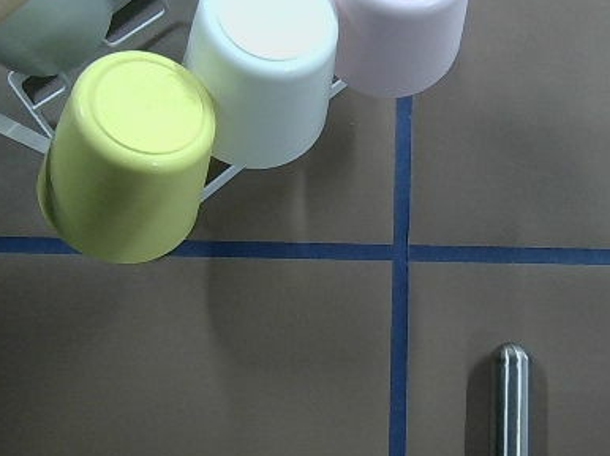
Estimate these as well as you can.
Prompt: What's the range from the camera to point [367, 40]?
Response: Roughly 0.328 metres from the viewpoint.

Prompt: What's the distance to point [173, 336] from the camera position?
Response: Point [173, 336] sits about 0.447 metres away.

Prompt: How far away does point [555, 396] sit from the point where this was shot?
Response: It's roughly 0.418 metres from the lens.

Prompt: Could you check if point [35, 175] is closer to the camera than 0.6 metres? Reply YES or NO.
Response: YES

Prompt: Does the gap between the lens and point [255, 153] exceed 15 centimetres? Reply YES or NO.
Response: YES

